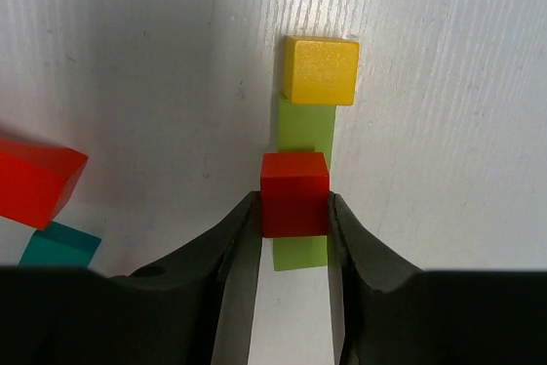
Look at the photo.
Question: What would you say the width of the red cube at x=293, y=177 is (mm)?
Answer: 26 millimetres

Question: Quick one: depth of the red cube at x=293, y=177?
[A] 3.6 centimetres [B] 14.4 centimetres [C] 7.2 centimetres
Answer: [B]

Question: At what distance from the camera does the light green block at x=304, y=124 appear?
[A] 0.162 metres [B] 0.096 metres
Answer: [A]

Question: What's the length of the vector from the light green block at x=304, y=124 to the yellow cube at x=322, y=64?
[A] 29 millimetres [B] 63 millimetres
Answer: [A]

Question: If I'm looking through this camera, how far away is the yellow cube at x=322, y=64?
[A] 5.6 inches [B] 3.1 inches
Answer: [A]

